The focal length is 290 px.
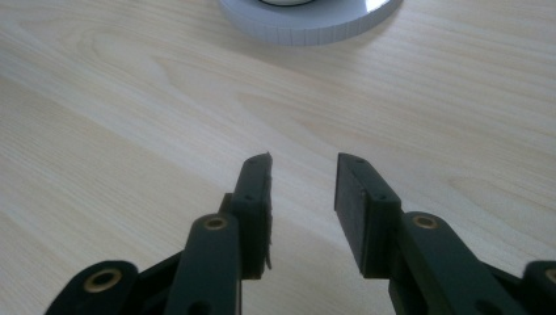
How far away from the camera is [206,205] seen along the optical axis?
0.564ft

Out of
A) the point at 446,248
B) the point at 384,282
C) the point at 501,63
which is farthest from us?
the point at 501,63

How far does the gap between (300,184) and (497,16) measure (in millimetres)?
190

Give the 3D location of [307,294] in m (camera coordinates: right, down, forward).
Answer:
(0.015, 0.070, 0.145)

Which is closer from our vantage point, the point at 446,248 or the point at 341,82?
the point at 446,248

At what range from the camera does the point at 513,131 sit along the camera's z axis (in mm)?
167

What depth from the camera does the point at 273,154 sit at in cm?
18.1

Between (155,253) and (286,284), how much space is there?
0.253 feet

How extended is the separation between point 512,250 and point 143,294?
0.169 m

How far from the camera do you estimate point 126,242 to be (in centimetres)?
16.9

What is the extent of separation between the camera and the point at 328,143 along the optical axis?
0.587 feet

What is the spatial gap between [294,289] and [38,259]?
0.155 metres

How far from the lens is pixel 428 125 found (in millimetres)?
176

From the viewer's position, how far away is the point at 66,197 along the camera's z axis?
18.6 centimetres

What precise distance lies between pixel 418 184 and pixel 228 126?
0.123 m

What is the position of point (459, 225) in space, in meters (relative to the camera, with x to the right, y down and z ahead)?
(0.096, 0.036, 0.150)

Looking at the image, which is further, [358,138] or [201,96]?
[201,96]

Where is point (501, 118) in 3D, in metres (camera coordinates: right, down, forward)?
(0.136, -0.023, 0.172)

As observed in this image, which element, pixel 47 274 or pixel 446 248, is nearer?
pixel 446 248

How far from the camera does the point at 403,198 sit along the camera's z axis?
0.523 ft

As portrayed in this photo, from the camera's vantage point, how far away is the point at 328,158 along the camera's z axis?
0.175 metres

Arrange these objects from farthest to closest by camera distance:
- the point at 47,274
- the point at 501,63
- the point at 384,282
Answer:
1. the point at 501,63
2. the point at 47,274
3. the point at 384,282

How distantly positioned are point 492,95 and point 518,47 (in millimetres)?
45
